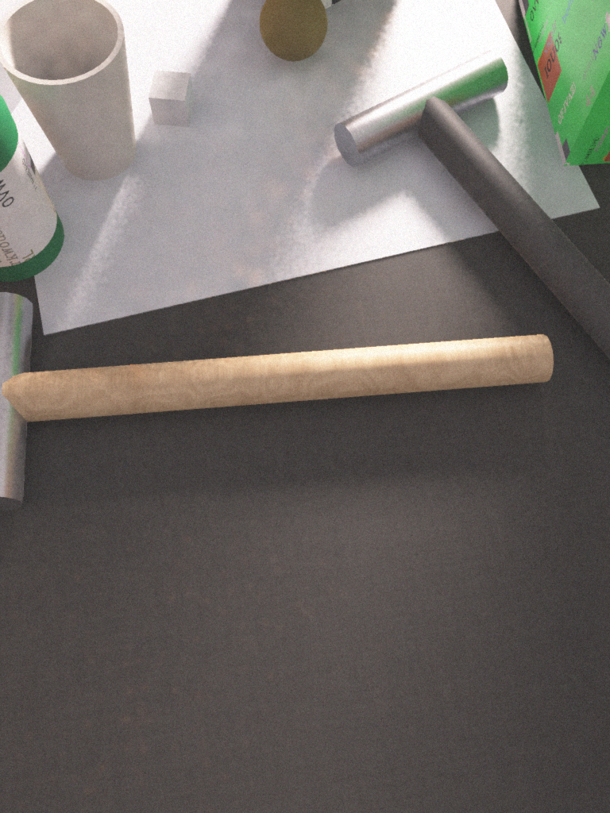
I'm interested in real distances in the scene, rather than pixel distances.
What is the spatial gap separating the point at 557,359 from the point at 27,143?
0.339 metres

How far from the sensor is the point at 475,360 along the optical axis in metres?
0.387

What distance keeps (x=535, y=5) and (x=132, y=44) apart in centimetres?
26.1

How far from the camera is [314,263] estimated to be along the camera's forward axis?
1.431 feet

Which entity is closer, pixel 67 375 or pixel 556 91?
pixel 67 375

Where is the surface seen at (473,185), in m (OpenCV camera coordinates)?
(0.096, -0.126, 0.436)

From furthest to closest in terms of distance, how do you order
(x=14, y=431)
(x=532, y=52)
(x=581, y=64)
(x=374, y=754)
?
(x=532, y=52) > (x=581, y=64) > (x=14, y=431) > (x=374, y=754)

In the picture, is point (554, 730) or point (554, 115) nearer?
point (554, 730)

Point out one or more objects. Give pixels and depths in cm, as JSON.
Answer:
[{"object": "ball", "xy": [293, 28], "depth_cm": 46.0}, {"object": "cube", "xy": [171, 98], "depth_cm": 45.3}]

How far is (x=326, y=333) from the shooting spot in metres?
0.420

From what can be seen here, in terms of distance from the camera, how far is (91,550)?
0.373m

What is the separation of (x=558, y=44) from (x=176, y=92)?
230 millimetres

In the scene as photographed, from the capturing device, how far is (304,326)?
421 millimetres

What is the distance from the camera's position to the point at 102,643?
14.03 inches

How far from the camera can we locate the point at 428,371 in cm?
38.6

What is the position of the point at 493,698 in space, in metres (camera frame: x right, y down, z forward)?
(0.086, 0.133, 0.349)

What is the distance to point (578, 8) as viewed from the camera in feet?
1.399

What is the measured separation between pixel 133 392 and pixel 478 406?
0.179 m
